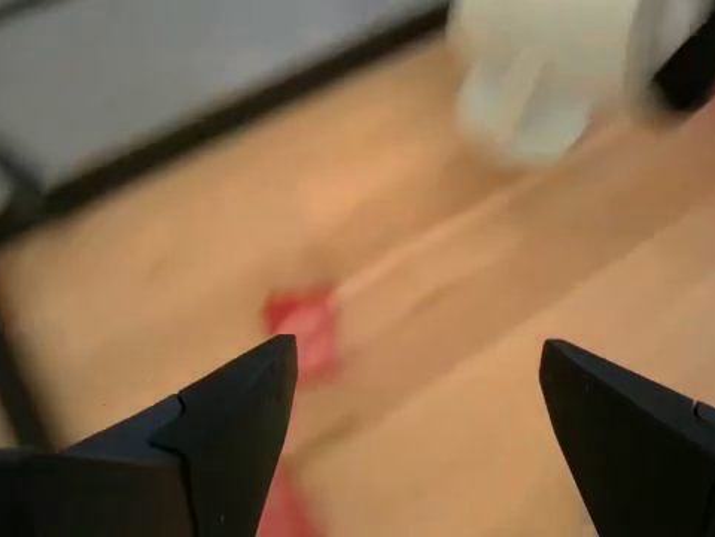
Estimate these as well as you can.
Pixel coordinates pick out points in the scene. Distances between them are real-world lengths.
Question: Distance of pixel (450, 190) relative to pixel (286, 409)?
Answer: 0.303 metres

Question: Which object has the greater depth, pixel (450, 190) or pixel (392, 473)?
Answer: pixel (450, 190)

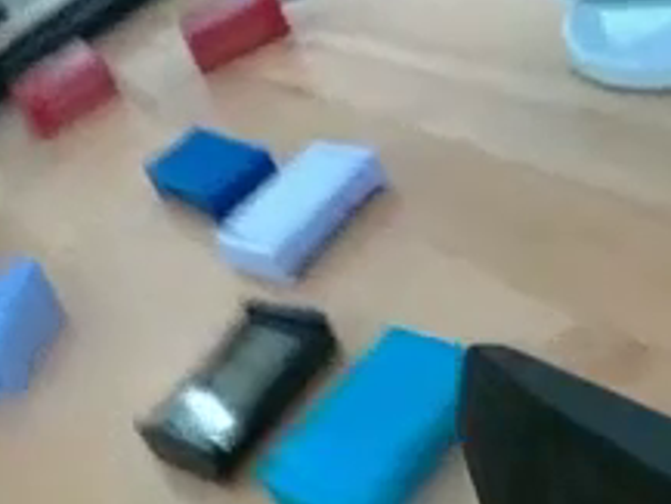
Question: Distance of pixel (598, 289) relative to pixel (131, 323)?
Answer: 0.174 metres

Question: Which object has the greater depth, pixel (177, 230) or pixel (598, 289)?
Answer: pixel (177, 230)

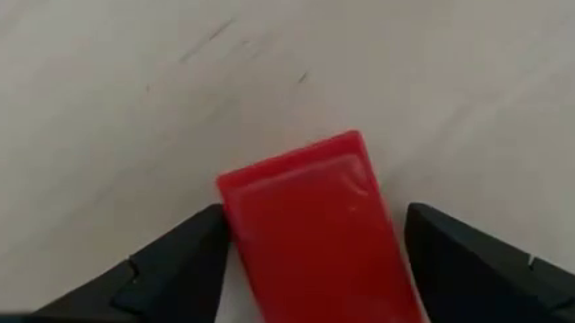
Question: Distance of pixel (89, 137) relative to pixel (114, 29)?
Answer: 0.028 metres

